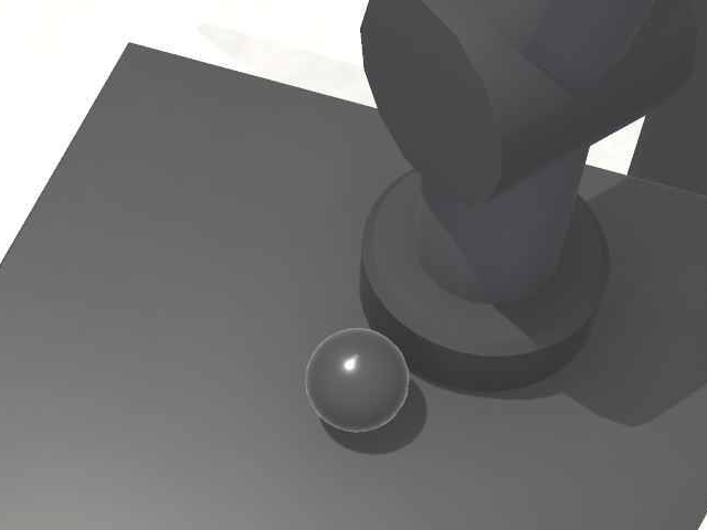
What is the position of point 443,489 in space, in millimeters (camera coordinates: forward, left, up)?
(532, -34, -86)

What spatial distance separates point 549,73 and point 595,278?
0.142 metres

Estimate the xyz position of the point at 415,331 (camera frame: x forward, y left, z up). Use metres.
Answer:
(0.536, -0.024, -0.026)

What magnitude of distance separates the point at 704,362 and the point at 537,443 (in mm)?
82

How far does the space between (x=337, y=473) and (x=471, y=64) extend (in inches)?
7.35

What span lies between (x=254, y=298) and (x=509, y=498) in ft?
0.442

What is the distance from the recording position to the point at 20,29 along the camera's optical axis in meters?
1.911

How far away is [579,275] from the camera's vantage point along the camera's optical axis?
1.803 feet

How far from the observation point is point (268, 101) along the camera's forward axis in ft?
2.108

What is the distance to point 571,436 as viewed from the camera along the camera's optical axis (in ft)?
1.796

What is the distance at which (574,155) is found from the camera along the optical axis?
18.80 inches

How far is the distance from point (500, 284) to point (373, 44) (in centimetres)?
11.4

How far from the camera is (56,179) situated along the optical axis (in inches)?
24.06

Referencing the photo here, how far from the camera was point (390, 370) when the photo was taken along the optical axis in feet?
1.708

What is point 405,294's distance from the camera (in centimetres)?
54.1

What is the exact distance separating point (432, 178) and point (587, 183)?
166mm

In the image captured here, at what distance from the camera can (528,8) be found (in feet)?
1.329

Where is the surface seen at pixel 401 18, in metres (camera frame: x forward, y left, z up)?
(0.441, -0.015, 0.078)
